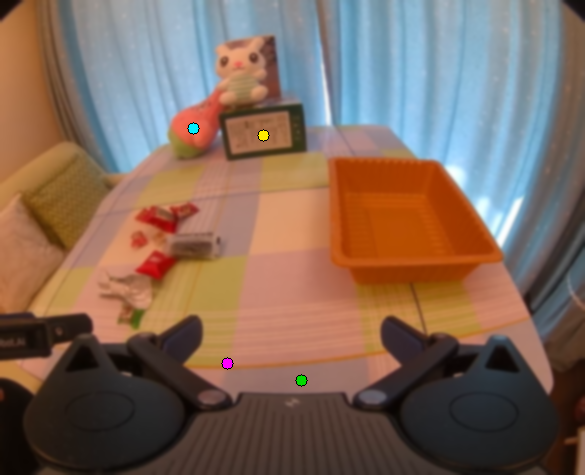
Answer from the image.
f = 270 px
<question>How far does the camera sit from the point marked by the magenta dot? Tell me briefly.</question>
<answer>It's roughly 280 millimeters from the lens.</answer>
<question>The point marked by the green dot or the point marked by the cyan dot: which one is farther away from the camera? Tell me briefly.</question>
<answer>I'd go with the point marked by the cyan dot.</answer>
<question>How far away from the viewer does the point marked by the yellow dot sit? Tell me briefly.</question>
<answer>Maybe 623 millimeters.</answer>
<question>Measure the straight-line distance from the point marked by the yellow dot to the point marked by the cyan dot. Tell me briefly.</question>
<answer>Around 198 millimeters, point to point.</answer>
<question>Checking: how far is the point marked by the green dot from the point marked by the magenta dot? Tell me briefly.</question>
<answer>It's about 82 millimeters.</answer>
